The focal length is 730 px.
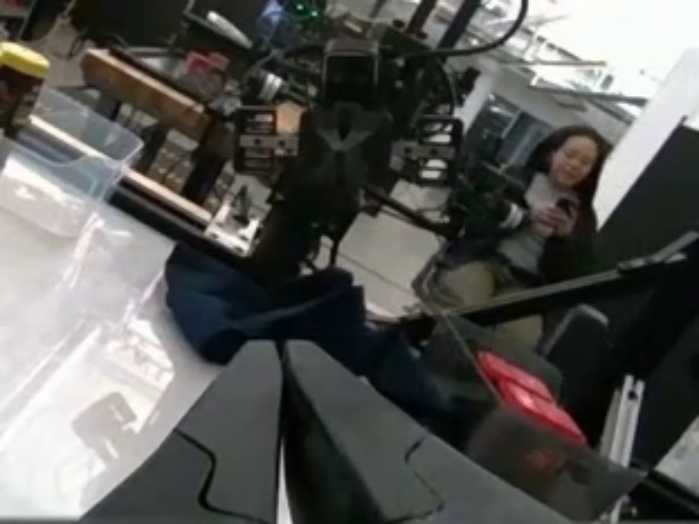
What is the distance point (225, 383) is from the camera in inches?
3.45

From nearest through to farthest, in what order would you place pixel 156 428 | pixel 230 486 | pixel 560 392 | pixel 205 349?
pixel 230 486 < pixel 156 428 < pixel 205 349 < pixel 560 392

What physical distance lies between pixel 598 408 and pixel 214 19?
2679 mm

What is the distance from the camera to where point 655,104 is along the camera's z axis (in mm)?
4609

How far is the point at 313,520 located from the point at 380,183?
52.9cm

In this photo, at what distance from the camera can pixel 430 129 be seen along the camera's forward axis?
60.7cm

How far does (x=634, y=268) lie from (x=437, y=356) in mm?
231

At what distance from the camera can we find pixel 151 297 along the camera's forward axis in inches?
22.94

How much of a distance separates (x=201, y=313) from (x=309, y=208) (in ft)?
0.733

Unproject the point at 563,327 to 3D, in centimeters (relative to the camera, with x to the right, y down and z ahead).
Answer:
(21.3, 6.7, 79.9)

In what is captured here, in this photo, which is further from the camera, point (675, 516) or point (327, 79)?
point (675, 516)

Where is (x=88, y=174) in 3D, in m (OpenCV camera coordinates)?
(-0.239, -0.081, 0.639)

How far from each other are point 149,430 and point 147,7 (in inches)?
215.42

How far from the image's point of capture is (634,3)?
457.7 centimetres

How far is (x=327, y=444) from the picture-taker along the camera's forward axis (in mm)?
78

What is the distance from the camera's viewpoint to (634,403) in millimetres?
760

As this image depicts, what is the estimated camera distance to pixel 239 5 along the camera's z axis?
3.105 m

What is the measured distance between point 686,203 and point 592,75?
1.220 m

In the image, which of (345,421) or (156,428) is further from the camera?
(156,428)

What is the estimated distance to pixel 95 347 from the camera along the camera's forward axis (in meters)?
0.465

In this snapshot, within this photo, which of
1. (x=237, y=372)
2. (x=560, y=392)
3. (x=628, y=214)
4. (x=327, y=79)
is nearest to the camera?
(x=237, y=372)

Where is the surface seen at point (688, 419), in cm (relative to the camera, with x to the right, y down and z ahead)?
(123.9, 58.6, 297.8)
